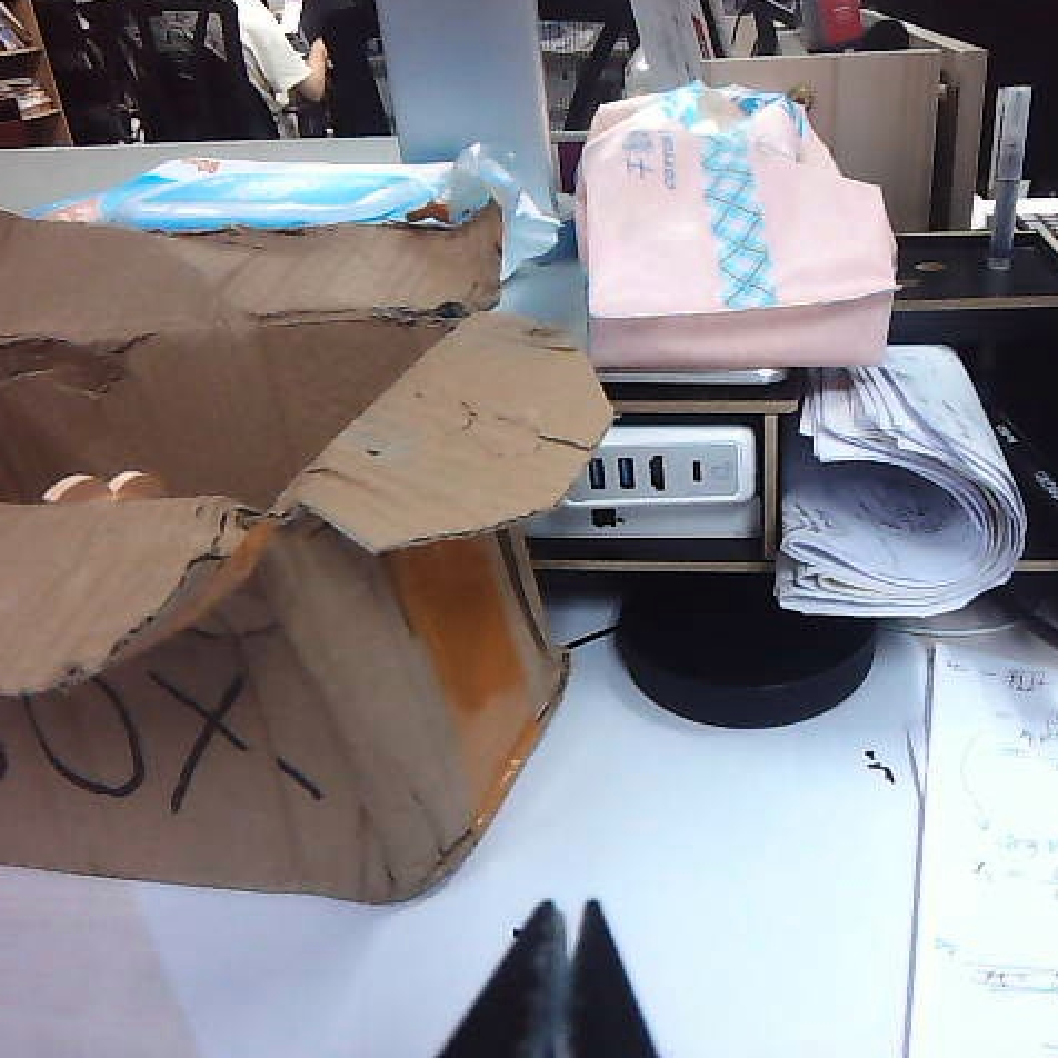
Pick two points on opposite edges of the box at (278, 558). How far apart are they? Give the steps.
True span ≈ 21.8 cm
Edges: (278, 234), (278, 890)
Span in pixels = 890 − 234 = 656 px
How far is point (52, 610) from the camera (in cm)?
20.7
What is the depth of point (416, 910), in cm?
29.8
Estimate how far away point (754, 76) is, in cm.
52.8
